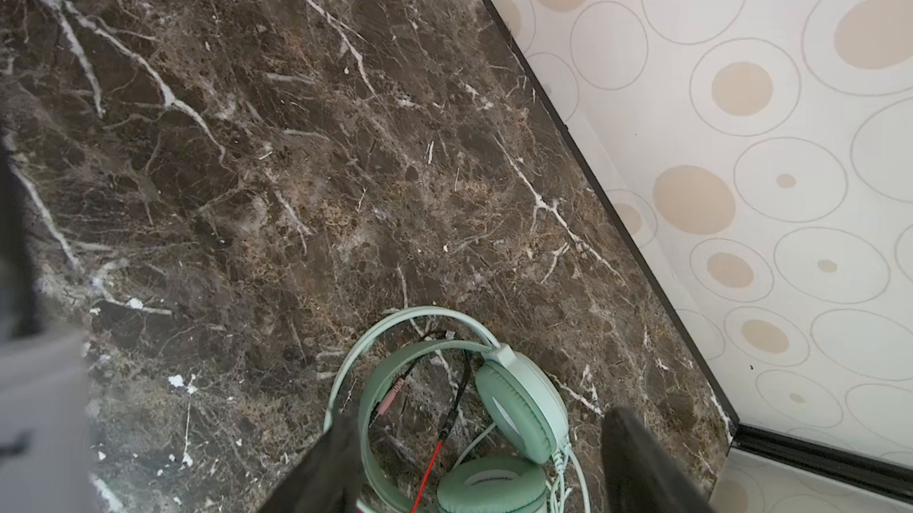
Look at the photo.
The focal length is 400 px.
Q: With depth held fixed, what translation aligns the gripper with the mint-green headphones? [inches] Round it. Answer in a sentence.
A: The move is 0 inches right and 11 inches down.
Q: How far is it, along the gripper's heading, from the fingertips to the mint-green headphones? [inches] Round it. Tell me briefly.
A: 5 inches ahead.
